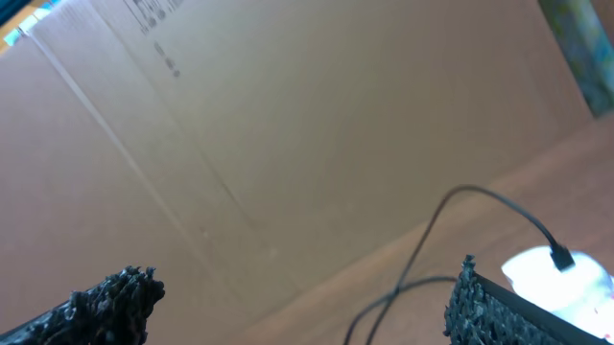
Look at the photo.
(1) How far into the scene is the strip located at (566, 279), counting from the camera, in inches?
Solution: About 10.7 inches.
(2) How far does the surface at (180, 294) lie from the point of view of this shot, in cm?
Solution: I'd estimate 69.0 centimetres.
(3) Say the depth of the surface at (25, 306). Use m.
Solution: 0.721 metres, roughly.
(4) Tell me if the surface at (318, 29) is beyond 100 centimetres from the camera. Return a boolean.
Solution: false
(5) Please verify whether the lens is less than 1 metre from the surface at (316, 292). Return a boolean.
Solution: true
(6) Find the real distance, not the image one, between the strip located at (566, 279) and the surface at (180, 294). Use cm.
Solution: ~68.0 centimetres
